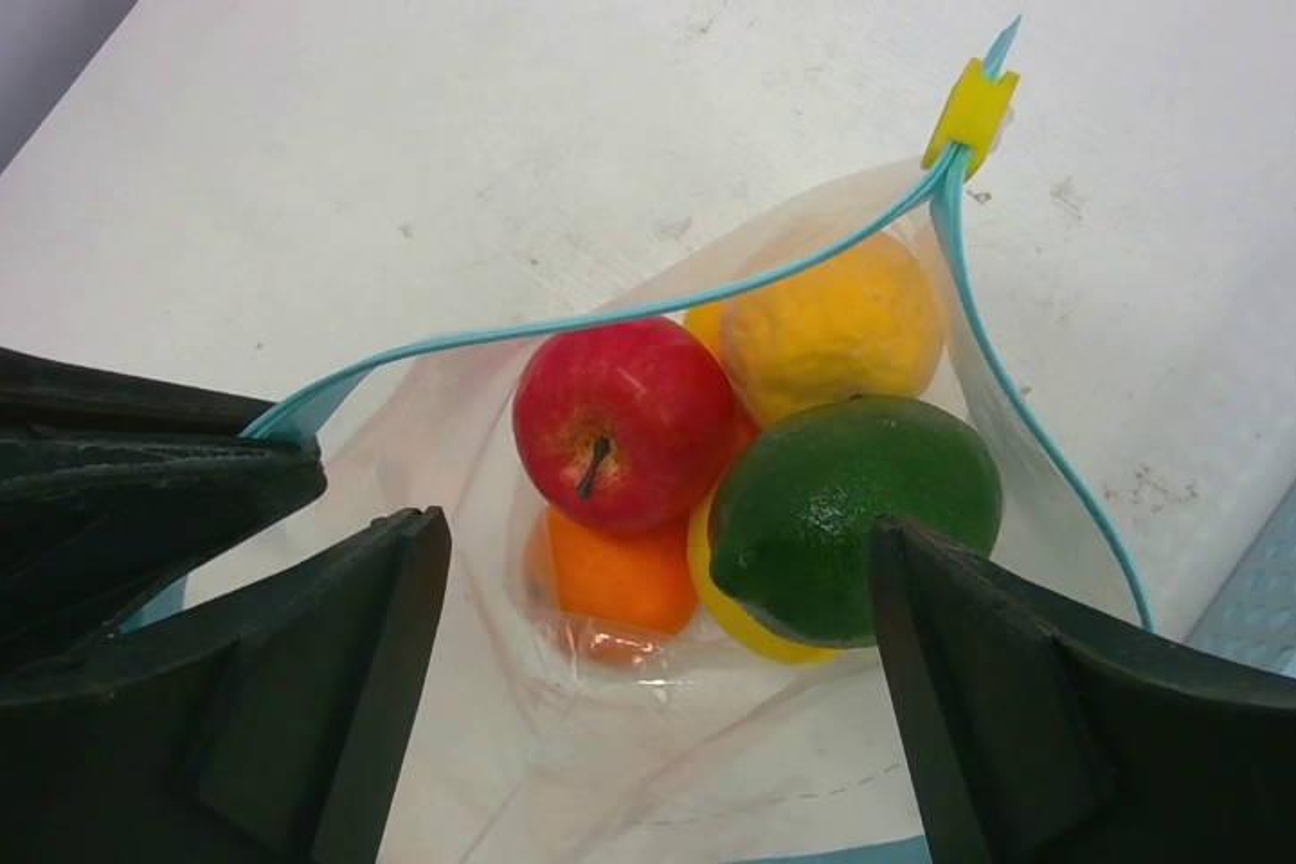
Hey, could you tell me where the red apple sits relative to the gripper camera? Give me x, y, z in centimeters, with the axes defined as x right, y down, z forward.
[-1.4, -1.1, 24.4]
